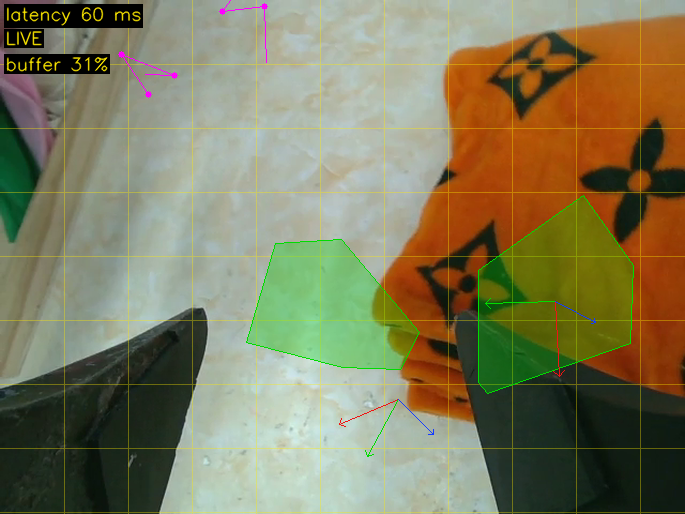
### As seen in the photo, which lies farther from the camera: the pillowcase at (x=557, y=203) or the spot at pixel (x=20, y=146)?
spot at pixel (x=20, y=146)

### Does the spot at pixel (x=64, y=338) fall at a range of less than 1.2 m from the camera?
yes

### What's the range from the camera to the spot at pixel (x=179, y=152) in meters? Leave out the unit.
0.494

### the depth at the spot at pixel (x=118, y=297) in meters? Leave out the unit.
0.484

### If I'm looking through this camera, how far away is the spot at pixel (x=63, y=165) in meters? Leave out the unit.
0.532

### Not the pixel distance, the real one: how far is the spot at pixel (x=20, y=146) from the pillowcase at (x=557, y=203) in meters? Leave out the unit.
0.603

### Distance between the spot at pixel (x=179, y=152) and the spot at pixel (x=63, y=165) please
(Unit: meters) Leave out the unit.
0.169

